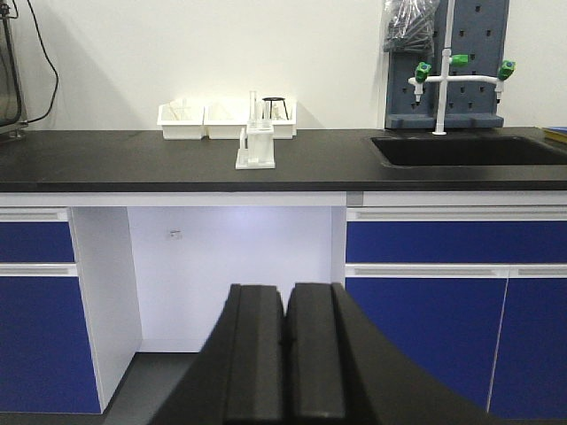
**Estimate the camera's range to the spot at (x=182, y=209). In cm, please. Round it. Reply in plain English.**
Relative to the camera, the spot at (x=182, y=209) sits at a depth of 139 cm.

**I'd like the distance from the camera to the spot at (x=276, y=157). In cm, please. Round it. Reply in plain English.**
From the lens, the spot at (x=276, y=157) is about 123 cm away.

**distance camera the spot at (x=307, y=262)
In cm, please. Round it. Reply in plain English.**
The estimated depth of the spot at (x=307, y=262) from the camera is 143 cm.

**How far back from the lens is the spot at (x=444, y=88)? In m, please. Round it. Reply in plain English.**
In this image, the depth of the spot at (x=444, y=88) is roughly 1.48 m.

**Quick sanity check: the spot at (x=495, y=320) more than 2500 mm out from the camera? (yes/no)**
no

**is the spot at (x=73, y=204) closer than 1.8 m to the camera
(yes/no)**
yes

